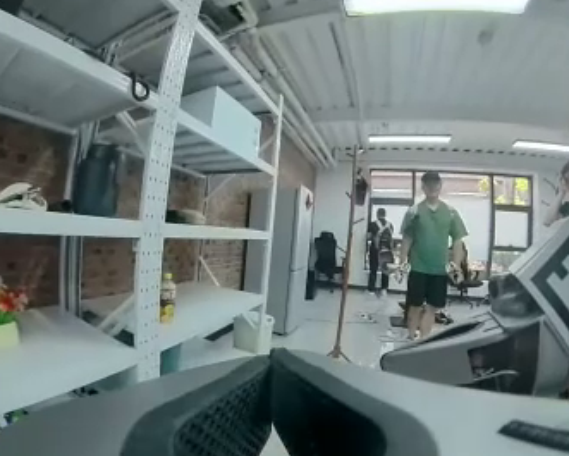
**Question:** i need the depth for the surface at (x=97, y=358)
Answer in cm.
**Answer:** 62.5

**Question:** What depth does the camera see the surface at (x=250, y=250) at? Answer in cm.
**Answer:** 267.3

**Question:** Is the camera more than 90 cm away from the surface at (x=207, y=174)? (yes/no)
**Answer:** yes

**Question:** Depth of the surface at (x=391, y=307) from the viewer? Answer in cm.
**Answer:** 382.2

